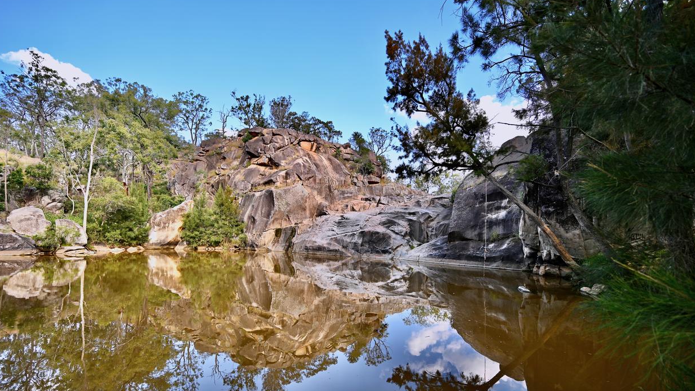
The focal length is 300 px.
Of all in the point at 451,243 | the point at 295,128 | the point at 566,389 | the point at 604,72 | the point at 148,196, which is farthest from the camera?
the point at 295,128

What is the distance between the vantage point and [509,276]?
978cm

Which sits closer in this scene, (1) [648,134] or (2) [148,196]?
(1) [648,134]

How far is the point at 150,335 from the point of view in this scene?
165 inches

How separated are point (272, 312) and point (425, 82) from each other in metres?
5.98

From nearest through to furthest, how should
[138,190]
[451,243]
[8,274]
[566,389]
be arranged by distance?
[566,389]
[8,274]
[451,243]
[138,190]

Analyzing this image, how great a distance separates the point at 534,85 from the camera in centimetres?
720

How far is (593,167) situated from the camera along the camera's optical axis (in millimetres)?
1602

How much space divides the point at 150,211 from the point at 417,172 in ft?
69.0

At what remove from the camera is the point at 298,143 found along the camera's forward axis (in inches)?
1125

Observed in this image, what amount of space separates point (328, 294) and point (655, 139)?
634 centimetres

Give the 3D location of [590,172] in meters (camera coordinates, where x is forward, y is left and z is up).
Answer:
(1.61, -1.30, 0.12)

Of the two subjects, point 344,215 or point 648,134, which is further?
point 344,215

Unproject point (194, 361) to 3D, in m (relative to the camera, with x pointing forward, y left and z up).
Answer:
(3.50, 1.79, -1.94)

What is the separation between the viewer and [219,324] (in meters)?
4.77

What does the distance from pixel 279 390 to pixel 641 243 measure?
3148mm

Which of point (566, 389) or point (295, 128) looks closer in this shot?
point (566, 389)

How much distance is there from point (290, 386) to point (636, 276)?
2.92m

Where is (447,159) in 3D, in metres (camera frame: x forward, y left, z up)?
(7.13, -2.38, 0.85)

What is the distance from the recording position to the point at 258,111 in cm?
3473

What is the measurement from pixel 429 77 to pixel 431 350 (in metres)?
5.77

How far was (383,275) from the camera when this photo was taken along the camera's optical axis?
34.4ft

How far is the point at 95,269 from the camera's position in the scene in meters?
10.2
